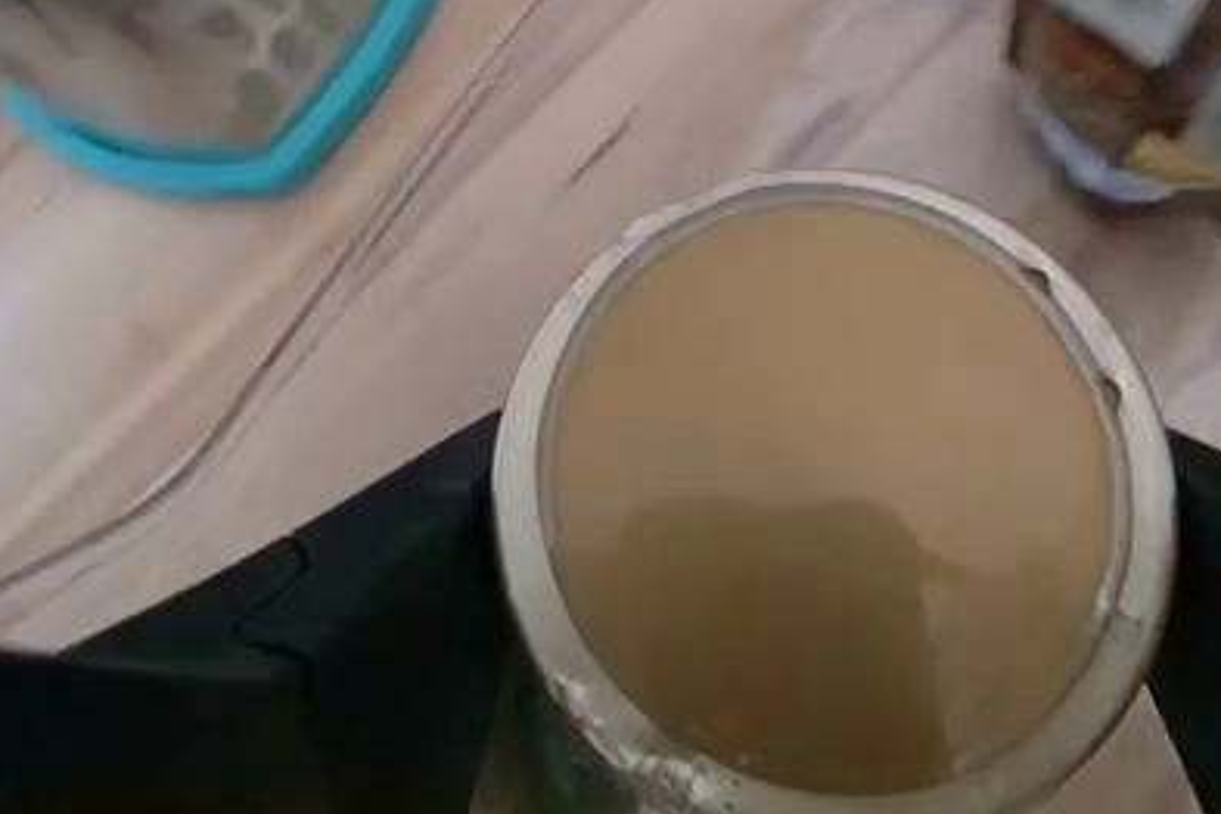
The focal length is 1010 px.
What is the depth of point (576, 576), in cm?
8.2
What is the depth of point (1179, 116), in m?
0.176
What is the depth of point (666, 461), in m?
0.086
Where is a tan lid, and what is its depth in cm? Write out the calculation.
Location: (831, 467)
Edges: (495, 504), (1172, 504)
Span in the image = 1172 - 495 = 677 px
Actual span ≈ 5.8 cm
Depth = focal length × actual span / span in the image = 1010 × 5.8 / 677 = 8.7 cm
